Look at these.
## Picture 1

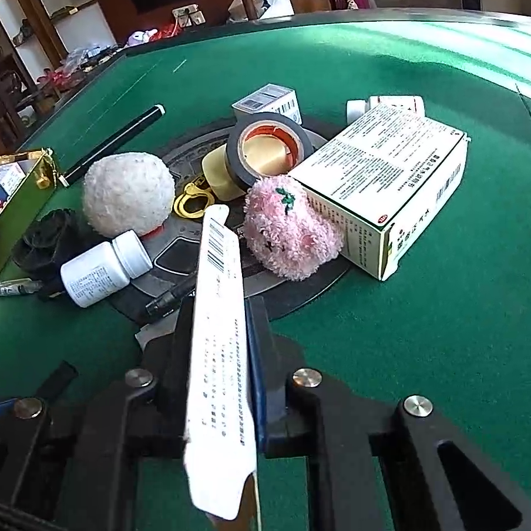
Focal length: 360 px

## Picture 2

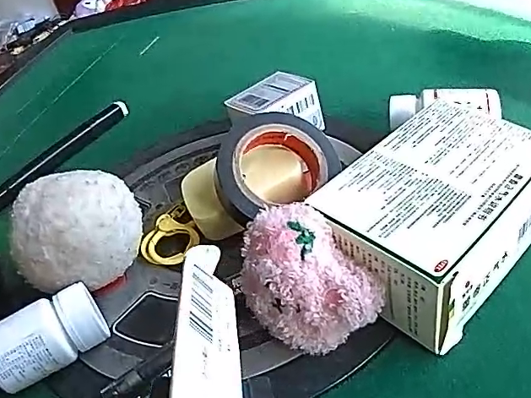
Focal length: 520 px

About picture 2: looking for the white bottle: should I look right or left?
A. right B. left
B
